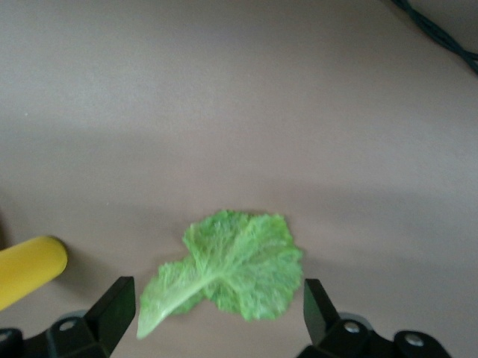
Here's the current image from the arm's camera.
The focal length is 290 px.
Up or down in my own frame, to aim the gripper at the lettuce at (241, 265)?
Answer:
down
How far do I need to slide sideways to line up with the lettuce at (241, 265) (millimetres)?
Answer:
right 12
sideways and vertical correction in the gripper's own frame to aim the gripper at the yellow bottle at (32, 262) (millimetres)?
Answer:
left 180 / down 28
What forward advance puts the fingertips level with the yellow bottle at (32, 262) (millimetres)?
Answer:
98
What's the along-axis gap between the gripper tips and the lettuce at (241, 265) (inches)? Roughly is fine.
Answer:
4
